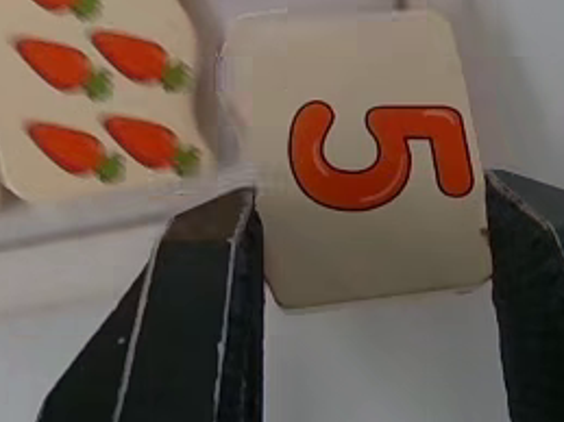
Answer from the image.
(1) Tell me the distance from the camera to the surface at (508, 70).
Solution: about 11.7 centimetres
(2) Say the depth of the surface at (536, 40).
Solution: about 11.7 centimetres
(3) Given 7 centimetres, is the surface at (464, 149) nearer the camera than that? Reply YES or NO.
Solution: NO
(4) From the camera's point of view, which is nearer: the surface at (29, 175) or the surface at (528, 320)?
Solution: the surface at (528, 320)
